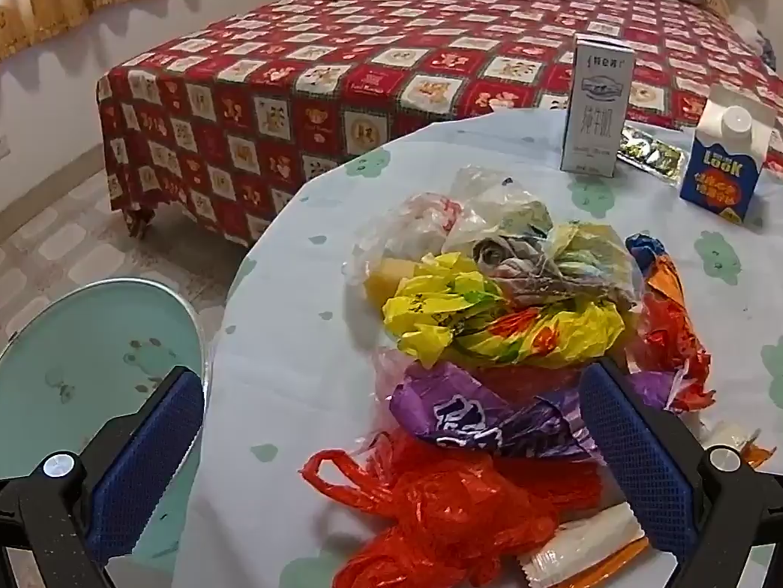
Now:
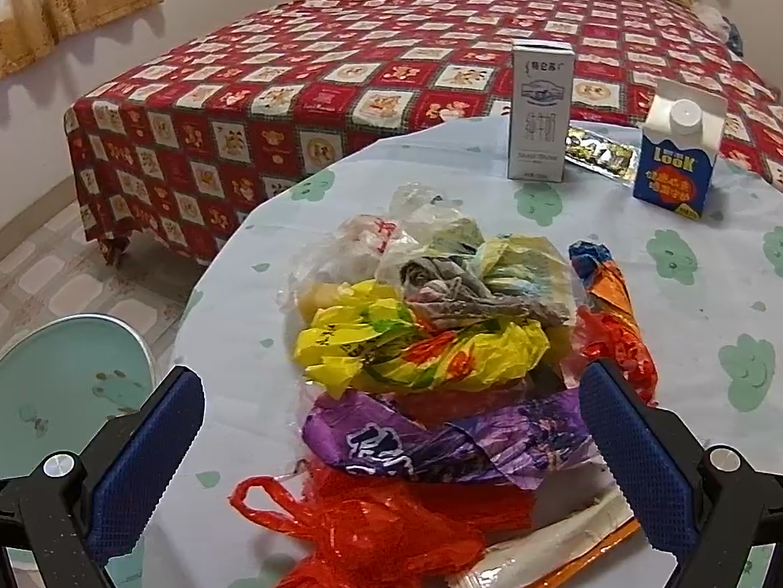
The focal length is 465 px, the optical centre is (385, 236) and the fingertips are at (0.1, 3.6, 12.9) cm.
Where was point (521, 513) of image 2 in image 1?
[593, 491]
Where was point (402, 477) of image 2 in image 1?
[489, 451]
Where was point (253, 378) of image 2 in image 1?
[314, 349]
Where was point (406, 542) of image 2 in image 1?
[493, 517]
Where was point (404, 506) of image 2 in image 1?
[494, 479]
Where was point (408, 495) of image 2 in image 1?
[495, 469]
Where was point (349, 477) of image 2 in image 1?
[435, 450]
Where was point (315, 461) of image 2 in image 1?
[398, 433]
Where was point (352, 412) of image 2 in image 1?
[441, 383]
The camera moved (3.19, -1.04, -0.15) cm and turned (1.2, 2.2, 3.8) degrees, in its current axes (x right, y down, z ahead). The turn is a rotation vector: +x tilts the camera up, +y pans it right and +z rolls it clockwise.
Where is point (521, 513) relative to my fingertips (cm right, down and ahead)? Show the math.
Same point in image 1: (593, 491)
Lens distortion: too large to triangulate
Depth ≈ 16.6 cm
Right of the camera ≈ 5.8 cm
Down from the camera ≈ 11.8 cm
Offset = (right, down, depth) - fingertips = (5.8, 11.8, 16.6) - (0.1, 3.6, 12.9) = (5.7, 8.2, 3.7) cm
Is that point where the fingertips would close? no
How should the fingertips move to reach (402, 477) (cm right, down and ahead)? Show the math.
Same point in image 1: (489, 451)
Lens distortion: too large to triangulate
Depth ≈ 15.7 cm
Right of the camera ≈ 0.6 cm
Down from the camera ≈ 9.0 cm
Offset = (right, down, depth) - fingertips = (0.6, 9.0, 15.7) - (0.1, 3.6, 12.9) = (0.5, 5.4, 2.8) cm
Is that point where the fingertips would close? no
